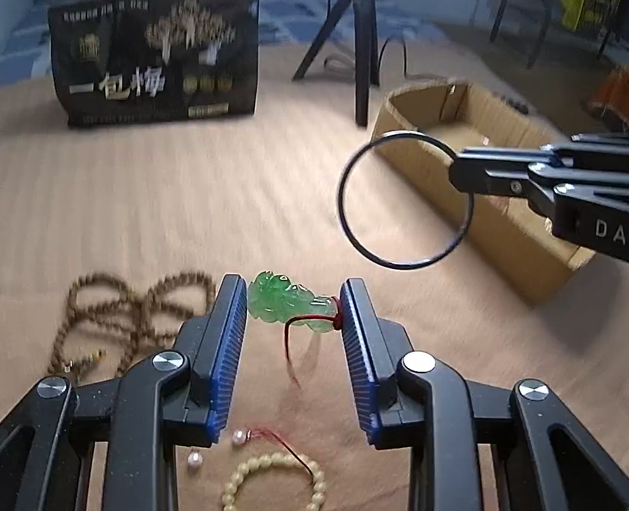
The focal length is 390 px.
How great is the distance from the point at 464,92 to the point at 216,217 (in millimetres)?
350

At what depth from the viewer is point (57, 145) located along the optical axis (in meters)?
0.345

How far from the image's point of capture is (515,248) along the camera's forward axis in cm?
30.0

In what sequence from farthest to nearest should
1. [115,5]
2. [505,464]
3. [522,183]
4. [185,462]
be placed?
1. [115,5]
2. [185,462]
3. [522,183]
4. [505,464]

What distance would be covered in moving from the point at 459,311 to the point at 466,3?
2175 millimetres

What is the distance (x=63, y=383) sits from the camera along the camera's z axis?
0.067 meters

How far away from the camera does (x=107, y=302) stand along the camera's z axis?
0.253m

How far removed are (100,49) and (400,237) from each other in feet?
1.177

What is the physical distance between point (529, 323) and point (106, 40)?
494 millimetres

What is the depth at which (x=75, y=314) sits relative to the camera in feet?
0.790

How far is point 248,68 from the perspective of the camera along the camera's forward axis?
15.03 inches

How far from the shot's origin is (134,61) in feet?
1.121

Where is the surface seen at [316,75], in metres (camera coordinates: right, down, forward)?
(0.005, -0.254, 0.512)

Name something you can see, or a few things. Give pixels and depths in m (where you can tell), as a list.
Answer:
- cardboard box [497, 196]
- black printed bag [160, 60]: 0.352 m
- soft tan blanket [100, 202]: 0.312 m
- thin red cord [288, 335]
- small tripod [362, 40]: 0.397 m
- shiny green carved pendant [286, 304]: 0.122 m

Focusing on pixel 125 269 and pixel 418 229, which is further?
pixel 418 229

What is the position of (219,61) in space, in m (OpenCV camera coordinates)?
(-0.101, -0.205, 0.368)

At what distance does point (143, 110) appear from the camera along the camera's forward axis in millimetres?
379

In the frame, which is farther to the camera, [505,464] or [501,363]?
[501,363]
